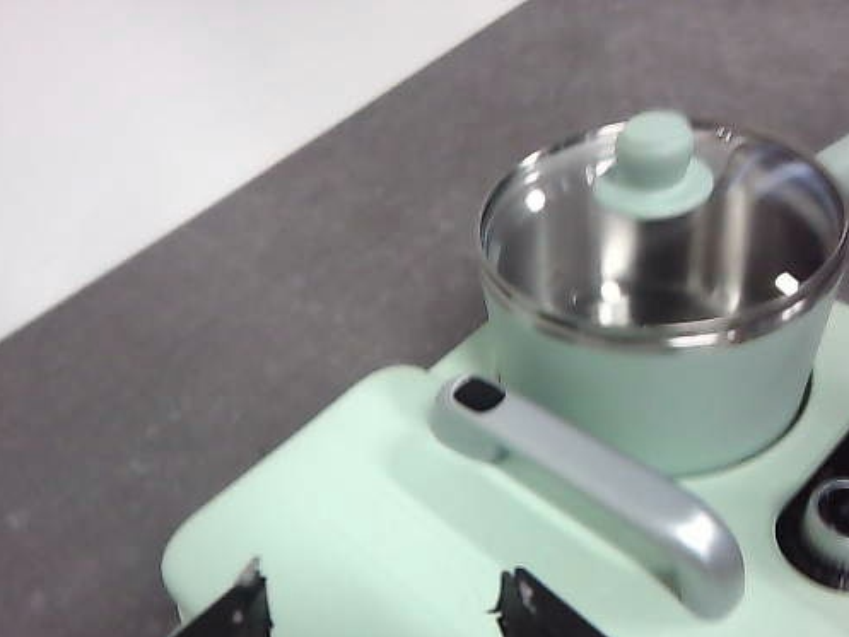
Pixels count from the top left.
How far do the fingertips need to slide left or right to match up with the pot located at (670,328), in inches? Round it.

Probably 4 inches to the right.

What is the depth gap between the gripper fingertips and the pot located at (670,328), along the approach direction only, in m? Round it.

Roughly 0.18 meters.

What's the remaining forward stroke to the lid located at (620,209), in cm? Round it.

That'd be 23 centimeters.

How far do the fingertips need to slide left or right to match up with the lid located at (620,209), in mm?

Close to 100 millimeters to the right.

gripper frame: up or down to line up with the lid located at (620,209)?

Move the gripper up.

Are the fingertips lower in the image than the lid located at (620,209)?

Yes.

